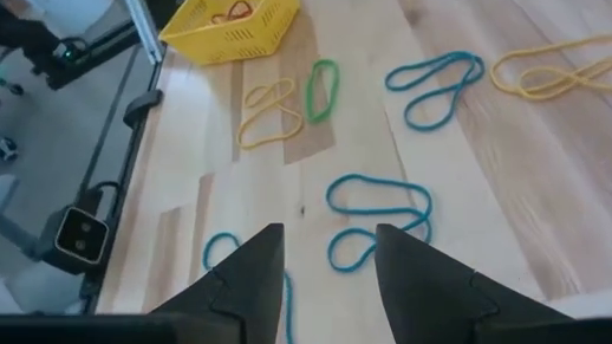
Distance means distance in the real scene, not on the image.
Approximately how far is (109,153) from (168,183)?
82.98 inches

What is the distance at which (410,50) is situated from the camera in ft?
1.076

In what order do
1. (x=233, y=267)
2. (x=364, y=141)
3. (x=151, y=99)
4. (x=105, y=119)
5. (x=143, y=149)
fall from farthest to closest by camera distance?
(x=105, y=119)
(x=151, y=99)
(x=143, y=149)
(x=364, y=141)
(x=233, y=267)

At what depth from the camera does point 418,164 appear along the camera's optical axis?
0.259 m

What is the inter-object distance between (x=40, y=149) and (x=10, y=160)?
0.383 metres

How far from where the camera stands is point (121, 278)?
12.94 inches

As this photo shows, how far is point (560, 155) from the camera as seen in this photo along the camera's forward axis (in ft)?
0.724

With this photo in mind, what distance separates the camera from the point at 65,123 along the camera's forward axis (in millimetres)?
2784

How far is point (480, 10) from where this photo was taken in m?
0.318

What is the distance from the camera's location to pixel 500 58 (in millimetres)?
280

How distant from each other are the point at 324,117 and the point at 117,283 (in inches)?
8.99

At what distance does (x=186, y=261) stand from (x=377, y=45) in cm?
25.2

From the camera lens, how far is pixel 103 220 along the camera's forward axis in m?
0.369

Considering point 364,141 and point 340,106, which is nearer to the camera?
point 364,141

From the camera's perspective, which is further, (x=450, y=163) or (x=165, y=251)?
(x=165, y=251)

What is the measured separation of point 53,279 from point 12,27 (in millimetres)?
457

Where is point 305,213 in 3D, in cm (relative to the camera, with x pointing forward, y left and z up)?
(27.9, 0.1, -3.0)

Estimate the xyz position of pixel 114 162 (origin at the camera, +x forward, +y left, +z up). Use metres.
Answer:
(2.125, 1.082, 0.053)

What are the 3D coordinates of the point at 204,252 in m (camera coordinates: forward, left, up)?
(0.301, 0.080, -0.063)

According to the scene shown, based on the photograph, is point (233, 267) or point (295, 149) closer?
point (233, 267)

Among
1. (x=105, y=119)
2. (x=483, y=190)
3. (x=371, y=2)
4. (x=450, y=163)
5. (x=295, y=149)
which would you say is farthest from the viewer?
(x=105, y=119)

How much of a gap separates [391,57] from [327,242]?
176 mm

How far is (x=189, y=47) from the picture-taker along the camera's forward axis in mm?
450
